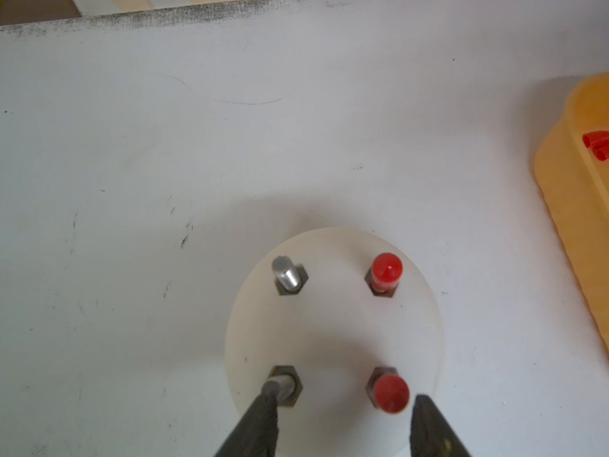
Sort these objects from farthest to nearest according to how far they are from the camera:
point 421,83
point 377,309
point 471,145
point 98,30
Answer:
point 98,30 > point 421,83 > point 471,145 > point 377,309

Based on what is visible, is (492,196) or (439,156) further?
(439,156)

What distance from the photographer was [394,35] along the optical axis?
335mm

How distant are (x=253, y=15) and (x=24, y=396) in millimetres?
388

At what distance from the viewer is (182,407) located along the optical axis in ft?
0.730

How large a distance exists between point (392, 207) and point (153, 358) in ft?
0.716

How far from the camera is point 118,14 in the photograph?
1.263ft

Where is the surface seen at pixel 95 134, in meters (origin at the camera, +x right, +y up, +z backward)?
(-0.196, 0.083, -0.321)

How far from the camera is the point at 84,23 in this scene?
38.0cm

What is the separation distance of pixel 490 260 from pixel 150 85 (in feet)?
1.194

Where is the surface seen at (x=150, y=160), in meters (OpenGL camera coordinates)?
(-0.139, 0.058, -0.303)

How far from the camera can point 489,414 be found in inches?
7.67

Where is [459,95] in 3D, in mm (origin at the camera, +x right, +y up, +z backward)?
(160, 128, -297)

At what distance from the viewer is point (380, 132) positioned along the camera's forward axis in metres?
0.290

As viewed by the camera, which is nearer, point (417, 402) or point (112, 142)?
point (417, 402)

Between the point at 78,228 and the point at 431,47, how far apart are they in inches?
15.02

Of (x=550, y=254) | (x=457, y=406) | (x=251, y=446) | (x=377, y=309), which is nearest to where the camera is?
(x=251, y=446)

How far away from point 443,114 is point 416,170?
0.229ft

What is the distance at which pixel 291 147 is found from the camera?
0.293 meters

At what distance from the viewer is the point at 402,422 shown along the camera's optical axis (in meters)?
0.117

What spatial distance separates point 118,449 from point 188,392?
53mm

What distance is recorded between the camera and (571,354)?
200 mm

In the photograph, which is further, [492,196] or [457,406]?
[492,196]
